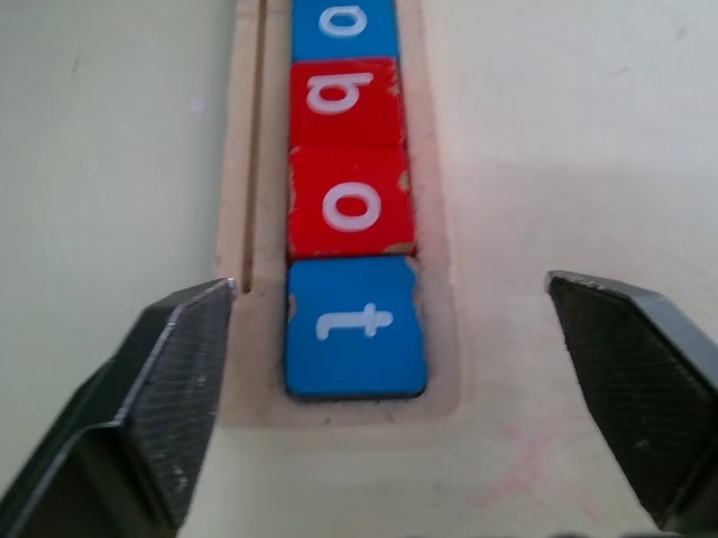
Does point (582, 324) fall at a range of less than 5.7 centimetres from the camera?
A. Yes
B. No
B
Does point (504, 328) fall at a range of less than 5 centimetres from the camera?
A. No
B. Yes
A
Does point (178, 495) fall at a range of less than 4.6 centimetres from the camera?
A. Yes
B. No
B
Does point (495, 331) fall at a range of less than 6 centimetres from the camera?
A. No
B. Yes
A
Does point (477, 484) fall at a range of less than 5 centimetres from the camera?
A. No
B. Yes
A
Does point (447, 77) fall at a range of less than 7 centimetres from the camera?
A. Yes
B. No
B
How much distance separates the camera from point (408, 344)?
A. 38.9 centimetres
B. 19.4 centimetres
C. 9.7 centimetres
C
